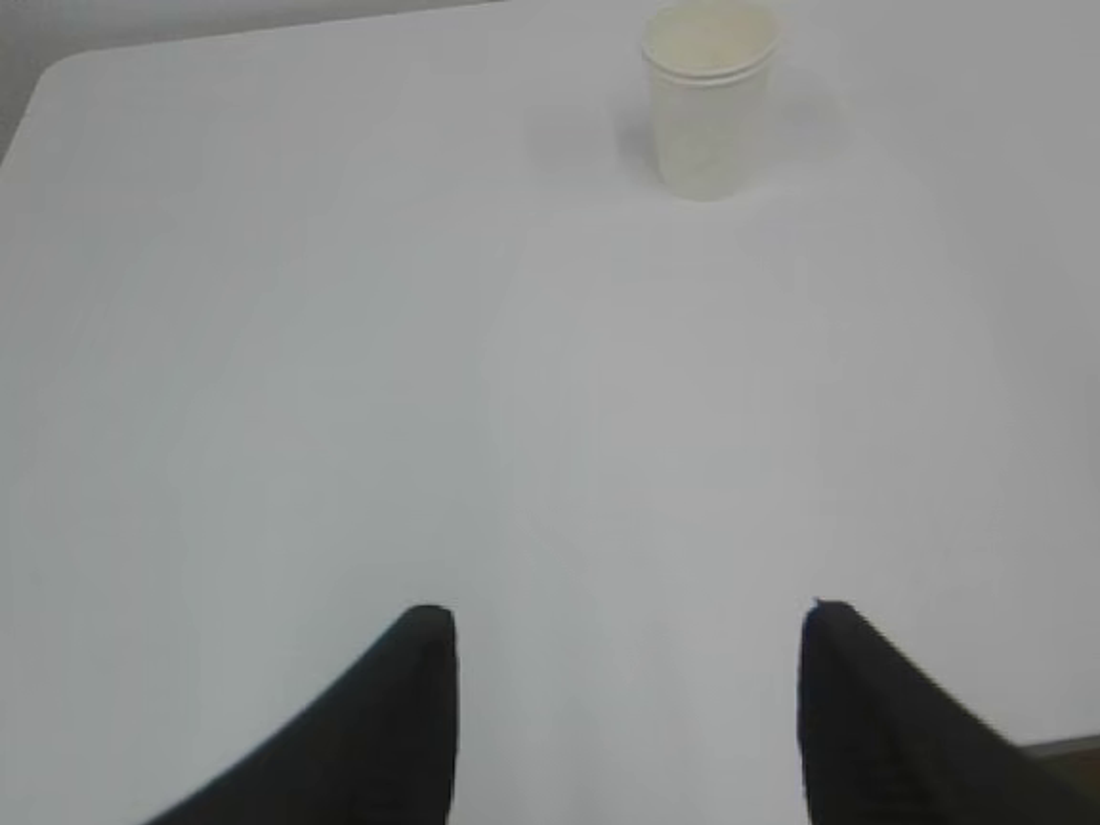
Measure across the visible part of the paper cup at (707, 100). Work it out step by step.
Actual size ≈ 5.4 cm
Opposite edges: (652, 100), (759, 100)
Apparent size = 759 − 652 = 107 px
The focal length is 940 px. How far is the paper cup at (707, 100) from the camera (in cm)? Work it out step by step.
Depth = focal length × actual size / apparent size = 940 × 5.4 / 107 = 47.4 cm
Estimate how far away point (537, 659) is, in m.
0.36
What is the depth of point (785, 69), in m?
0.59
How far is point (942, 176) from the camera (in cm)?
51.9
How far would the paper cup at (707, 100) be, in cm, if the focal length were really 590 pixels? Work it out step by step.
Depth = focal length × actual size / apparent size = 590 × 5.4 / 107 = 29.8 cm
